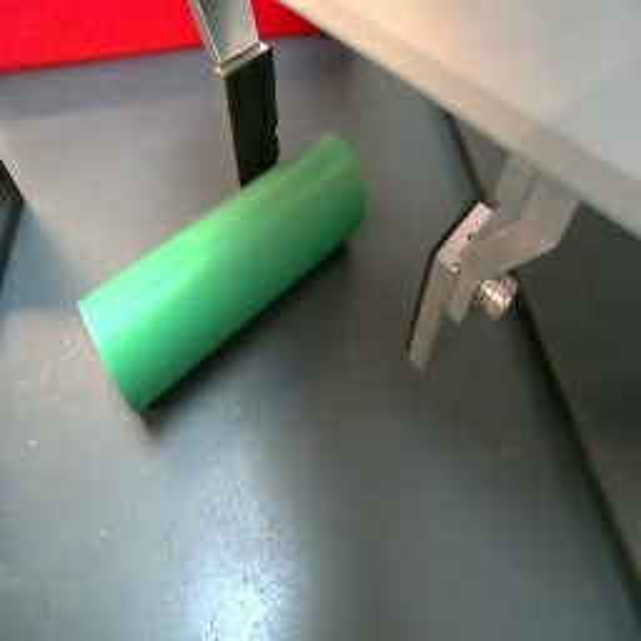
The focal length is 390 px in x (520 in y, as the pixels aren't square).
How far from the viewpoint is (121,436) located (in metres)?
0.13

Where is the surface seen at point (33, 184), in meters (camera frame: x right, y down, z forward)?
(-0.132, -0.048, 0.182)

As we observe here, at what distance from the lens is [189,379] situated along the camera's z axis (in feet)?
0.46

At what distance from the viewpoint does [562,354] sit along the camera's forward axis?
134mm

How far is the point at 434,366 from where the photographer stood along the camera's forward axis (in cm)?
14.4

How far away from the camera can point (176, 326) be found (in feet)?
0.39

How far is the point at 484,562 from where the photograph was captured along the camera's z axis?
116 millimetres

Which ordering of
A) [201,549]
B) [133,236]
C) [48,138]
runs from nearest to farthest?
[201,549]
[133,236]
[48,138]

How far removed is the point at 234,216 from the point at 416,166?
0.334 ft

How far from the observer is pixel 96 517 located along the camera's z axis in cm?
12.1

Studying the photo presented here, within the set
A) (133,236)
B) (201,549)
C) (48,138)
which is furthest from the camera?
(48,138)

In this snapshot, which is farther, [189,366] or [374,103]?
[374,103]

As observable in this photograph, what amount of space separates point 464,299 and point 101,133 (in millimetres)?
187

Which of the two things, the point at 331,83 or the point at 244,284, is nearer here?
the point at 244,284

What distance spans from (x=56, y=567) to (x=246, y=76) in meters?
0.14

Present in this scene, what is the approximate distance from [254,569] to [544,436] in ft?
0.33

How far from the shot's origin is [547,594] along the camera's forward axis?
4.44 inches

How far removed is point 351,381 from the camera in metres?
0.14

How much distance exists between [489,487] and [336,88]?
17.0 centimetres

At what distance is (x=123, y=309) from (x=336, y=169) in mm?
81

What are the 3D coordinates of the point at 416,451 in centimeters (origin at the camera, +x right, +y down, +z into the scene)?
(3.5, 3.3, 13.0)

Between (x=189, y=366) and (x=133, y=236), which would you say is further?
(x=133, y=236)

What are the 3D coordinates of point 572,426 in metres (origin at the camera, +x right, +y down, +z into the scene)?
(0.087, 0.027, 0.129)
